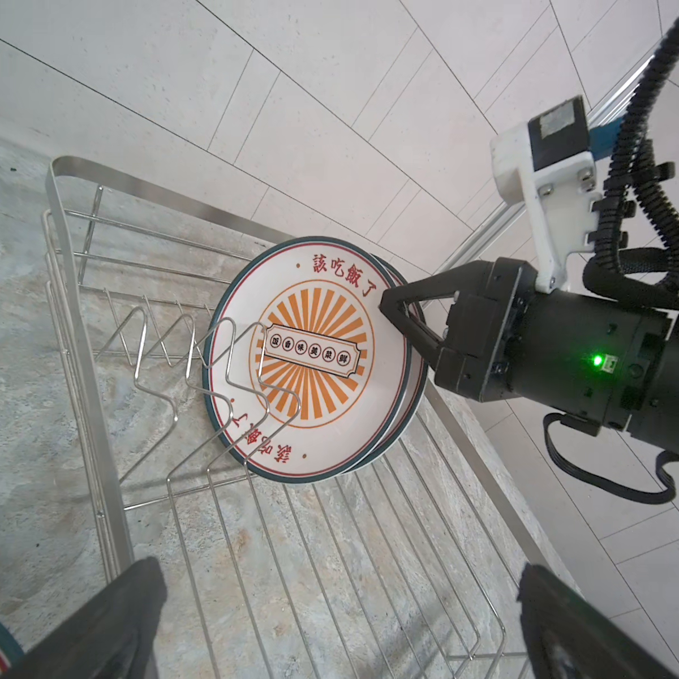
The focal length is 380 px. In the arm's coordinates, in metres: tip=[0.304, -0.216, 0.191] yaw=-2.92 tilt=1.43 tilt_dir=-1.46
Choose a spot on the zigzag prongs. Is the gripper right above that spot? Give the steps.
Zigzag prongs: pixel (227, 376)
Where the gripper would land: below the image
Gap right in the image ≈ -0.009 m
Gap up in the image ≈ 0.205 m
Image right, in the arm's axes = (cos(yaw), sin(yaw)) = (cos(-2.92), sin(-2.92)) = (-0.976, -0.220)
Image up, in the arm's axes = (-sin(yaw), cos(yaw)) = (0.220, -0.976)
Move = gap right × image right + gap up × image up = -0.009 × (-0.976, -0.220) + 0.205 × (0.220, -0.976) = (0.054, -0.198) m
Target = tip + move = (0.304, -0.216) + (0.054, -0.198) = (0.358, -0.414) m
Distance to move = √(0.054² + (-0.198)²) = 0.205 m
Lined up (within 0.02 m)? 0.205 ≥ 0.02, so no
